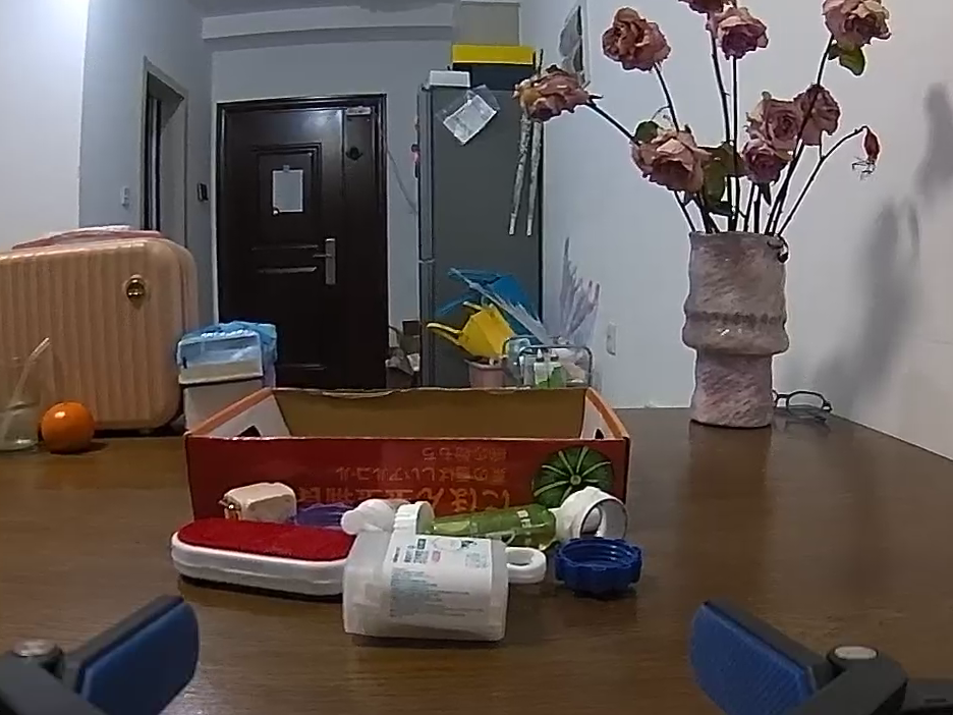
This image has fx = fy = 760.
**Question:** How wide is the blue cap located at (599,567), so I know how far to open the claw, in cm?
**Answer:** Around 5.3 centimetres across.

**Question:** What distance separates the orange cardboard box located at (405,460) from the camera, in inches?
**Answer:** Approximately 20.7 inches.

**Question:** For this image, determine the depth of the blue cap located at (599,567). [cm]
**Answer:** Roughly 42.7 centimetres from the viewpoint.

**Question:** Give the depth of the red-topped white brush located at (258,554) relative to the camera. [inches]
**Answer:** I'd say 17.0 inches.

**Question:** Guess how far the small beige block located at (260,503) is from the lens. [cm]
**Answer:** I'd estimate 49.6 centimetres.

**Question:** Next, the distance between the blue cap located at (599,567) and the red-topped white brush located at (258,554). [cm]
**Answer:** Just about 19.9 centimetres.

